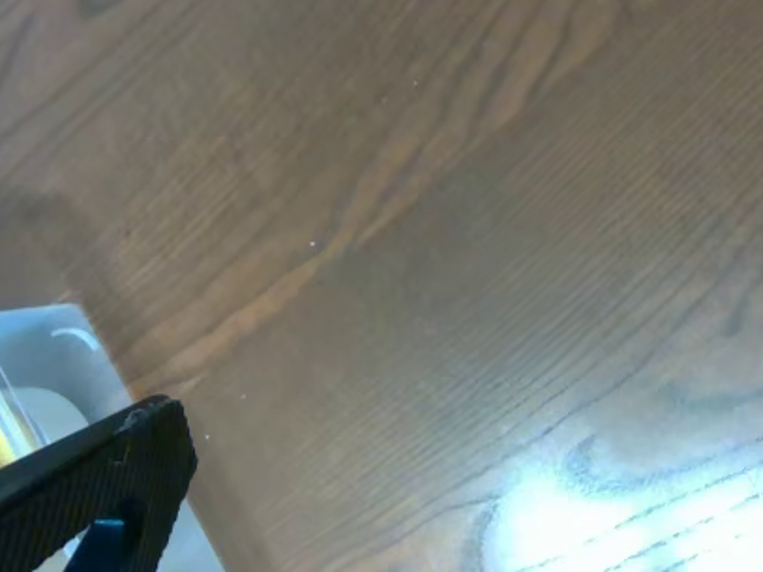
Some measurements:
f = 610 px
From the fingertips, the distance to the container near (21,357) comes to 40.9 cm.
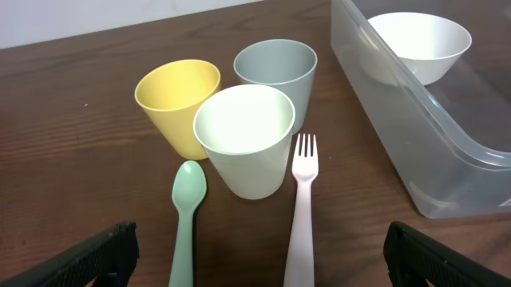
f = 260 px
From the fingertips, the distance to the container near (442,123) comes to 14.5 cm.
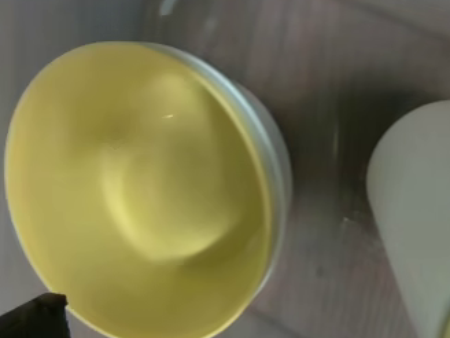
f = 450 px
From the fingertips, the distance to the container near (358,14) comes to 13.6 cm.
